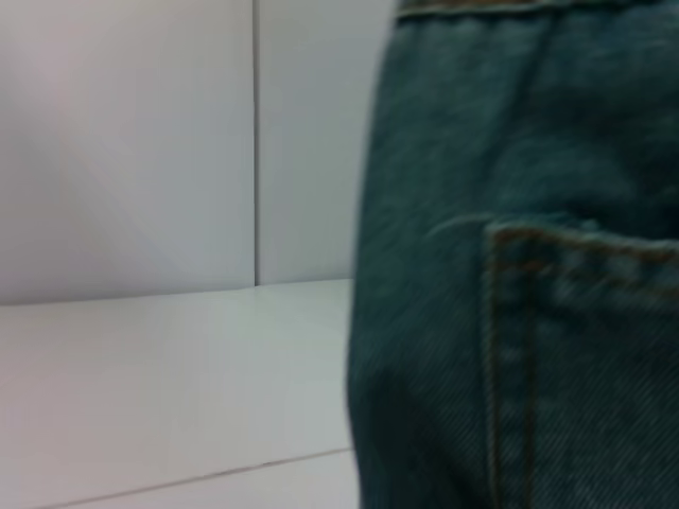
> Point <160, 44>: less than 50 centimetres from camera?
nope
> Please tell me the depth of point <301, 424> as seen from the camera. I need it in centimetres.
49.0 centimetres
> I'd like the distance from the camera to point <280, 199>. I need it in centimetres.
105.9 centimetres
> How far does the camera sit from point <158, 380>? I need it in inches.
23.3 inches
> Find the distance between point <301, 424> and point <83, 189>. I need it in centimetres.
59.5 centimetres
